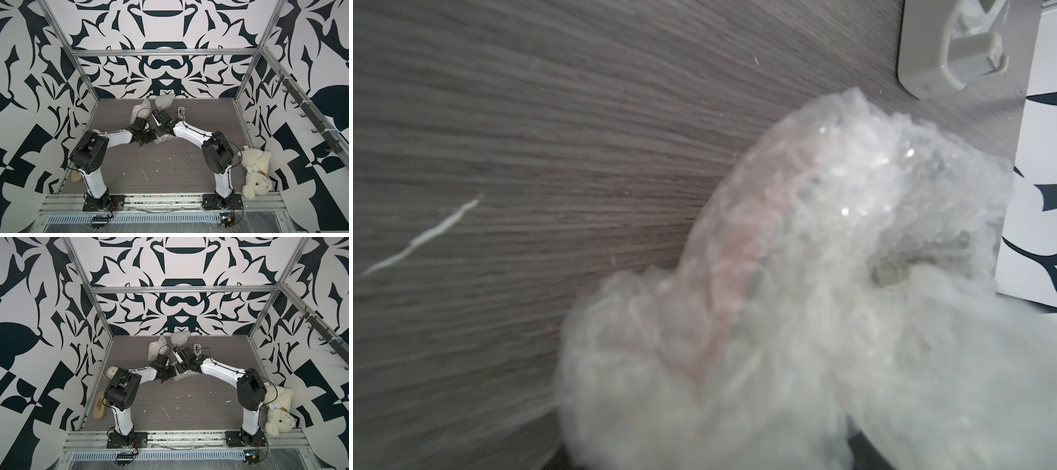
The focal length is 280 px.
In the photo, the grey tape dispenser near (x=947, y=34) is found to the right of the gripper.
Aligning the fingers with the grey tape dispenser near (x=947, y=34), as seen in the wrist camera, takes a vertical move of 0.105 meters up.
Along the camera's viewing axis, the grey tape dispenser near (x=947, y=34) is 0.158 meters out.
